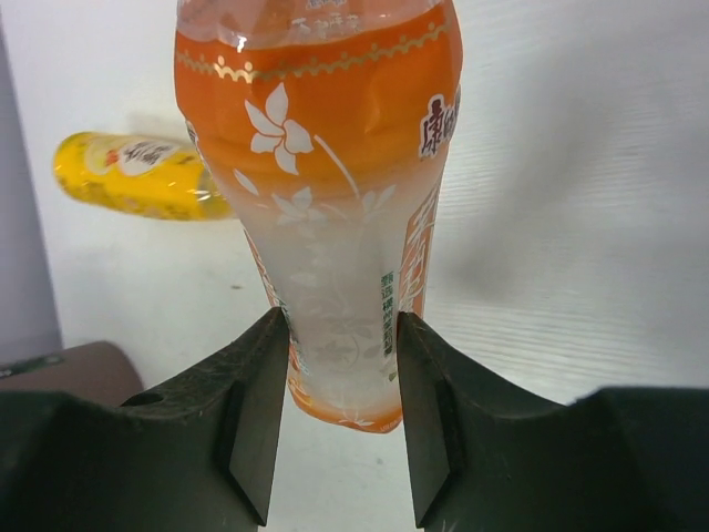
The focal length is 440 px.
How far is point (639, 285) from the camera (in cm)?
21.1
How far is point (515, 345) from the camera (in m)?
0.251
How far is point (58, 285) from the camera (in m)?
0.596
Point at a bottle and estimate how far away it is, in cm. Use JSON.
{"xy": [151, 177], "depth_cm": 33.1}
